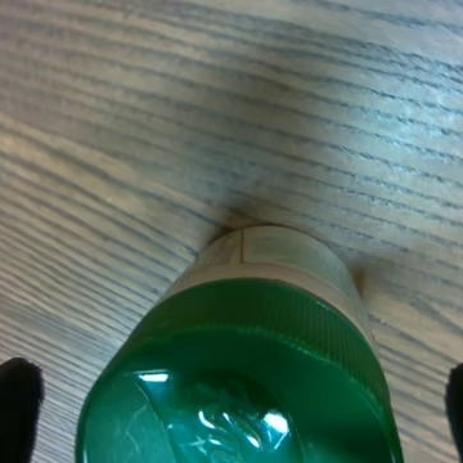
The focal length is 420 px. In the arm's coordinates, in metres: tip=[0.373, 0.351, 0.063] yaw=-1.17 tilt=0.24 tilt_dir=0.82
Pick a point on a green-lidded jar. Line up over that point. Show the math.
Green-lidded jar: pixel (243, 377)
Going straight down, the gripper lands at: (251, 382)
Error right in the picture ≈ 0.001 m
Error up in the picture ≈ 0.013 m
Picture right, in the arm's axes = (cos(yaw), sin(yaw)) = (cos(-1.17), sin(-1.17)) = (0.390, -0.921)
Picture up, in the arm's axes = (-sin(yaw), cos(yaw)) = (0.921, 0.390)
Move = error right · picture right + error up · picture up = 0.001 · (0.390, -0.921) + 0.013 · (0.921, 0.390) = (0.012, 0.004) m
Goal = tip + move = (0.373, 0.351) + (0.012, 0.004) = (0.385, 0.355) m
Distance to move = √(0.012² + 0.004²) = 0.013 m
Lined up to begin with (within 0.02 m)? 0.013 < 0.02, so yes
